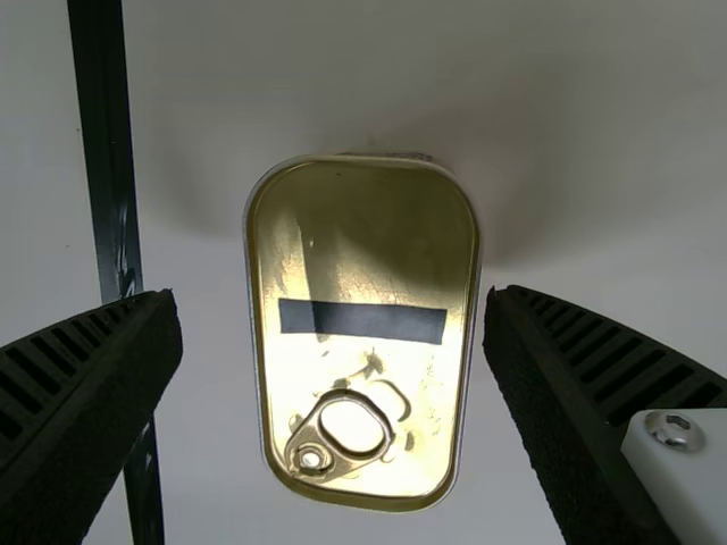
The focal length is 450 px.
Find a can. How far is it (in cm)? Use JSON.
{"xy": [361, 243], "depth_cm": 10.7}
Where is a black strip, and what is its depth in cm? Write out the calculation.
Position in the image: (400, 323)
Edges: (281, 315), (443, 326)
Size in pixels = sqrt((443 - 281)^2 + (326 - 315)^2) = 162 px
Real size: about 4.2 cm
Depth = focal length * real size / size in pixels = 450 * 4.2 / 162 = 11.7 cm
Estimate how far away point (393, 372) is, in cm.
11.8
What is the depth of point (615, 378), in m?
0.077
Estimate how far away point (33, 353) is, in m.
0.082
